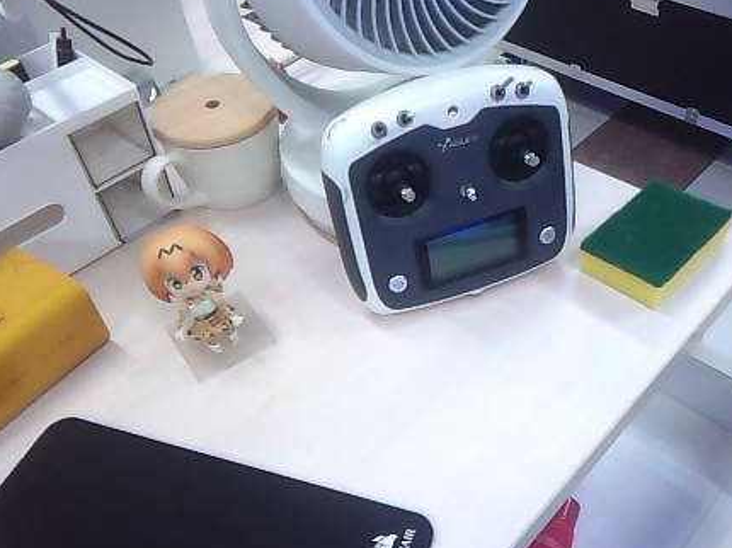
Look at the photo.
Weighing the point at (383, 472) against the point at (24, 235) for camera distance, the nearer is the point at (383, 472).
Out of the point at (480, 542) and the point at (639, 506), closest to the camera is the point at (480, 542).
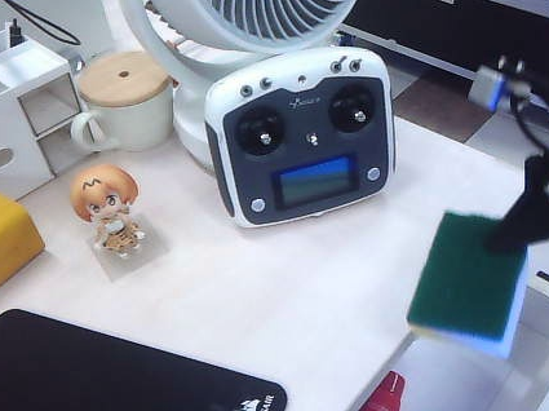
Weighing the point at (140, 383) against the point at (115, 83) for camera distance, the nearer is the point at (140, 383).
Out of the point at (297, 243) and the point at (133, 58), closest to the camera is the point at (297, 243).
